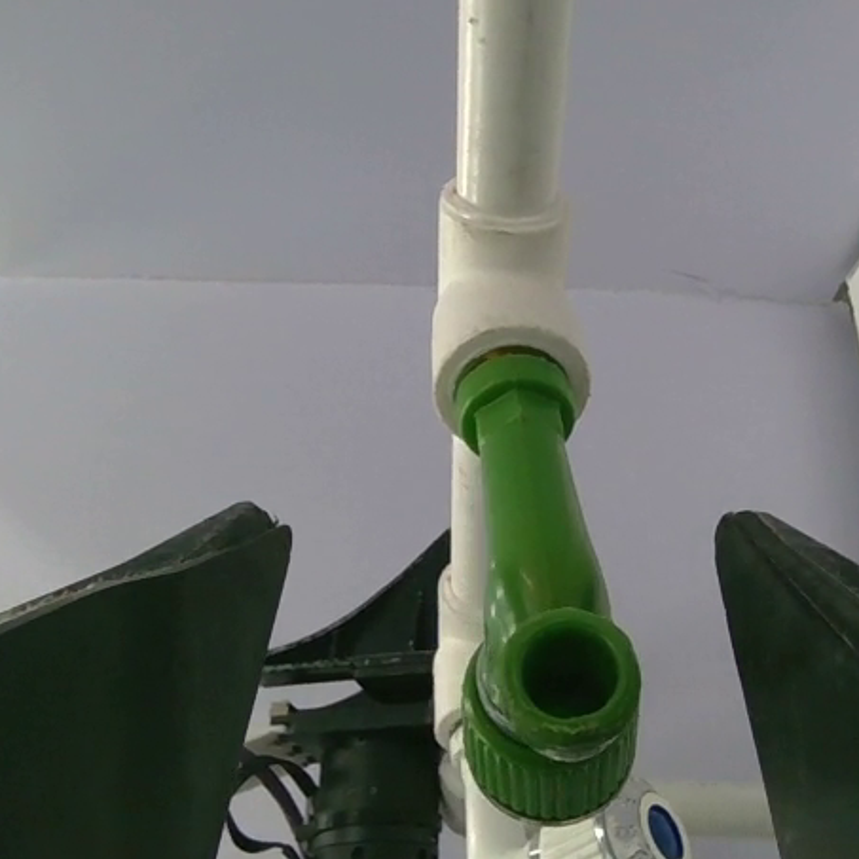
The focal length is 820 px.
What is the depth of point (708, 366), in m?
0.889
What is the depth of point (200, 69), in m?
0.657
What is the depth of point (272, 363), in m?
0.865
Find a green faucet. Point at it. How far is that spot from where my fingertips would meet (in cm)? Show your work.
Where the fingertips would meet: at (499, 531), depth ≈ 14.9 cm
Green faucet: at (556, 676), depth ≈ 12.4 cm
Forward = object depth - fingertip depth = 12.4 - 14.9 = -2.5 cm
Right of the fingertips ≈ 0.9 cm
Down from the fingertips ≈ 1.9 cm
Total distance = √(forward² + right² + down²) = √((-2.5)² + 0.9² + 1.9²) = 3.3 cm
